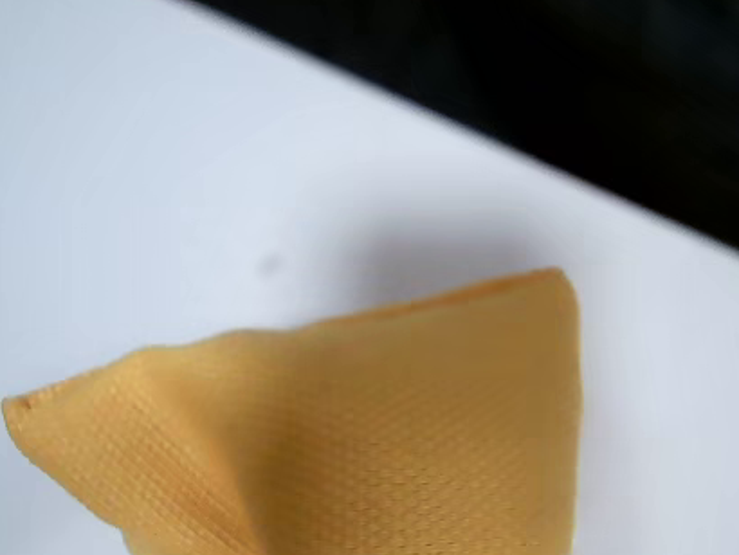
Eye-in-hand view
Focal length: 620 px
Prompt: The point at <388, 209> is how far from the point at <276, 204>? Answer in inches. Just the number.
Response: 1.1

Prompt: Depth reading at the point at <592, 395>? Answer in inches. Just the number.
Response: 5.5

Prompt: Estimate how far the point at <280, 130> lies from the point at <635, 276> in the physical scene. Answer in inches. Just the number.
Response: 3.9

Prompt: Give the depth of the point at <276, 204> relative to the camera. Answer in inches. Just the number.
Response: 6.3

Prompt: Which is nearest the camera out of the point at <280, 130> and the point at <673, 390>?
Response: point at <673, 390>

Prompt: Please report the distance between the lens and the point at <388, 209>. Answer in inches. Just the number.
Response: 6.3

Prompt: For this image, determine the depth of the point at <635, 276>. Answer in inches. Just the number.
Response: 6.0

